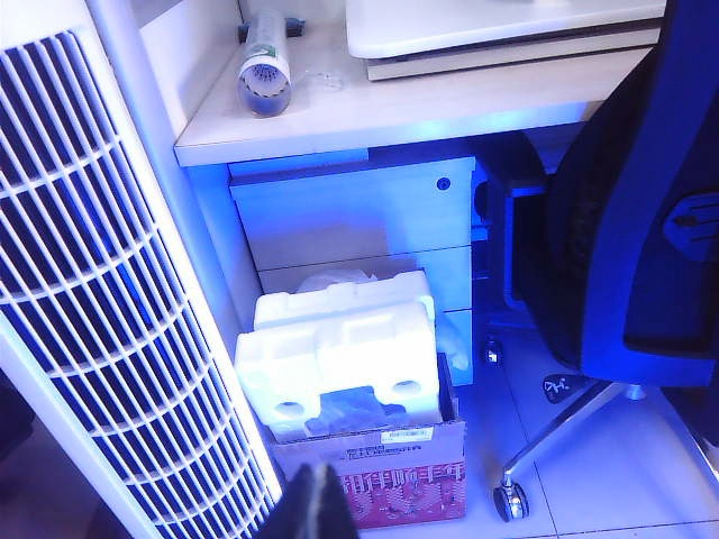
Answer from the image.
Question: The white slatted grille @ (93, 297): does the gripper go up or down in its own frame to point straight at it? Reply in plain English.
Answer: Move down.

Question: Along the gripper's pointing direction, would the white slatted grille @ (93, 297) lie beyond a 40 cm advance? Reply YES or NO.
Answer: NO.

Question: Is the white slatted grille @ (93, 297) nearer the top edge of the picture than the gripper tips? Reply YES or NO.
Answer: YES.

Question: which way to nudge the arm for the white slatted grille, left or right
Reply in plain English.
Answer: Should be left.

